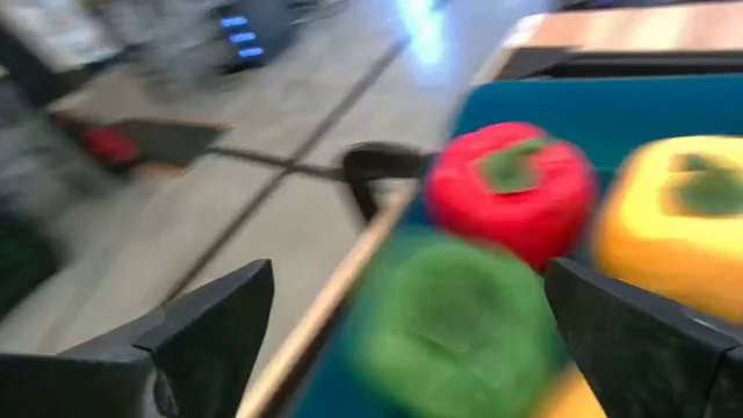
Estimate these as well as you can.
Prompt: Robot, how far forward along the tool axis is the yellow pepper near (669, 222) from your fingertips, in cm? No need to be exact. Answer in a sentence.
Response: Ignoring sideways offset, the yellow pepper near (669, 222) is ahead of the fingertips along the tool axis by 4 cm.

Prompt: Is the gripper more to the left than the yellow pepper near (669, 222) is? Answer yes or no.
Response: Yes.

